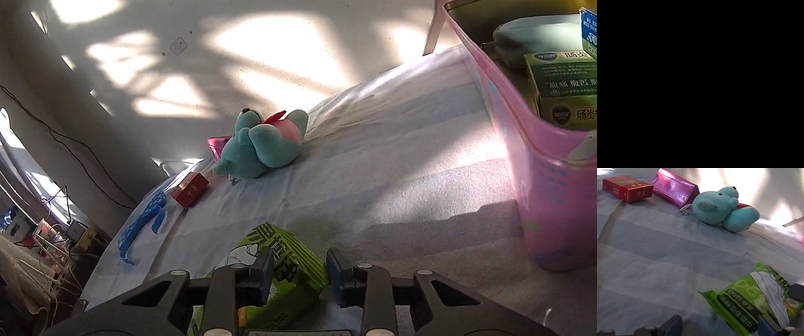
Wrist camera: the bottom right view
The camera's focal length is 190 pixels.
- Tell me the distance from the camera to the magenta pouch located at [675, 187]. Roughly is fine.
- 35 centimeters.
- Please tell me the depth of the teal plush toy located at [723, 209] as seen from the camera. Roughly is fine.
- 30 centimeters.
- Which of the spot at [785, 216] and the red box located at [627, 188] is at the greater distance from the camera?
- The spot at [785, 216].
